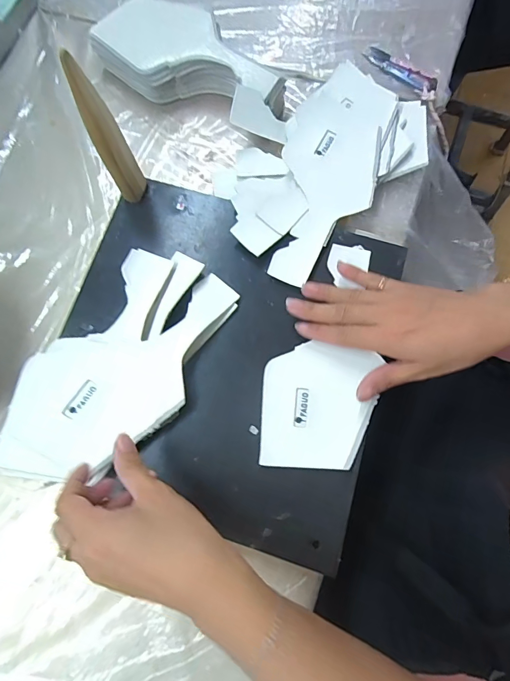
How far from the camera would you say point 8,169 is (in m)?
0.436

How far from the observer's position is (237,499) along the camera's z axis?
326 mm

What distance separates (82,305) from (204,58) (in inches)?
11.79

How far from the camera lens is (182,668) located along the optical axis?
30.8 cm

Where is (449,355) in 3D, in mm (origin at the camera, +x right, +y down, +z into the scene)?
(154, 12, 301)

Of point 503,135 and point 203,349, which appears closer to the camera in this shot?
point 203,349

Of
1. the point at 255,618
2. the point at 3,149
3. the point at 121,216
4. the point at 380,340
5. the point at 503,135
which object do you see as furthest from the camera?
the point at 503,135

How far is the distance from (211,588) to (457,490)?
25.5cm

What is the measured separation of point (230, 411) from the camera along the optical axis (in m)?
0.344

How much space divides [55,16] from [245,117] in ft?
0.997

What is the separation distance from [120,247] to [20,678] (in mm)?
381

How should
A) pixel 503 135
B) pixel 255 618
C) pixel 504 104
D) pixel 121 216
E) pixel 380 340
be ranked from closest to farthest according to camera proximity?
pixel 255 618
pixel 380 340
pixel 121 216
pixel 503 135
pixel 504 104

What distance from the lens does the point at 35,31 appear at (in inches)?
18.74

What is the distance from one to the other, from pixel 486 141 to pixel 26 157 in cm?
136.5

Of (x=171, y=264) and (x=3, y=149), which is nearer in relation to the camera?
(x=171, y=264)

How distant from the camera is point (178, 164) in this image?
433 mm

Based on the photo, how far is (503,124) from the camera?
3.855ft

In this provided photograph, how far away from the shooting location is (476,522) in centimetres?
34.5

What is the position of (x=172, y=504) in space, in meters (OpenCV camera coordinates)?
(-0.054, 0.108, 0.252)

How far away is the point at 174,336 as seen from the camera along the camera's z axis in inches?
13.48

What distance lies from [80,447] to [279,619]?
0.197 meters

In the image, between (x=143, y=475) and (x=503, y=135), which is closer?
(x=143, y=475)

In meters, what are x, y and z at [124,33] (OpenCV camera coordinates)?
(-0.145, -0.341, 0.425)
